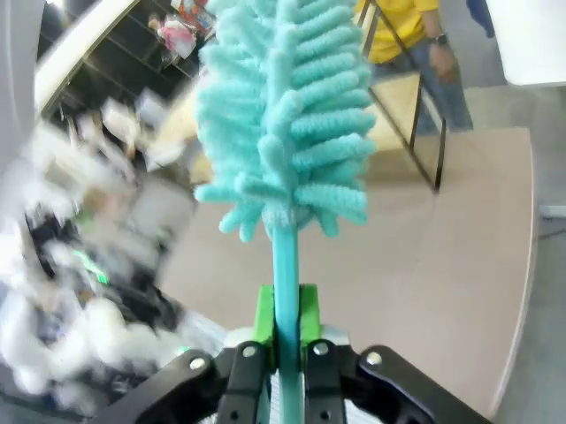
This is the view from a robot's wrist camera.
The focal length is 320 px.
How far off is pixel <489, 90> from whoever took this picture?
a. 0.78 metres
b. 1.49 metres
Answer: b. 1.49 metres
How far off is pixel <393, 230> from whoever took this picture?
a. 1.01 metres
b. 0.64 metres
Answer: b. 0.64 metres
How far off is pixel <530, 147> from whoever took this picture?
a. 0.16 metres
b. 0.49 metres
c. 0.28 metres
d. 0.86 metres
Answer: b. 0.49 metres
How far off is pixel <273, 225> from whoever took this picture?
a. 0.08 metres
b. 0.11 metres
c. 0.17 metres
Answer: b. 0.11 metres
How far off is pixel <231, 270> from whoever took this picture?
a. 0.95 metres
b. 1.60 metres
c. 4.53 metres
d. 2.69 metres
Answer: a. 0.95 metres
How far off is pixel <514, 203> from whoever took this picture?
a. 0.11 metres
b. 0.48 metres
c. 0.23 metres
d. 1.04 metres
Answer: b. 0.48 metres
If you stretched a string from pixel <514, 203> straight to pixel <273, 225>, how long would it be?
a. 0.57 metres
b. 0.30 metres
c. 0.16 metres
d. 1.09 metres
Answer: a. 0.57 metres
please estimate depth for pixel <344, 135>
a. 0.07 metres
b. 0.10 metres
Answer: b. 0.10 metres
